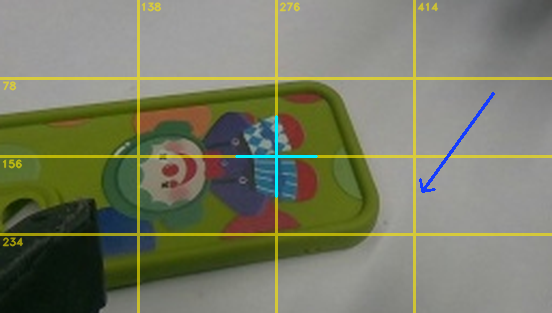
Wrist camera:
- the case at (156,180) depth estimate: 0.169 m.
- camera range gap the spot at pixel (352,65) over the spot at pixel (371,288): 0.070 m.
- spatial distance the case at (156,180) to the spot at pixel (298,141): 0.056 m.
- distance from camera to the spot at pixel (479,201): 0.183 m.
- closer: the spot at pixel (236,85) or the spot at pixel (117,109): The spot at pixel (117,109).
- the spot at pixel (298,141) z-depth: 0.183 m.
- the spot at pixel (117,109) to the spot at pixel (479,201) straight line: 0.149 m.
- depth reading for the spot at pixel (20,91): 0.210 m.
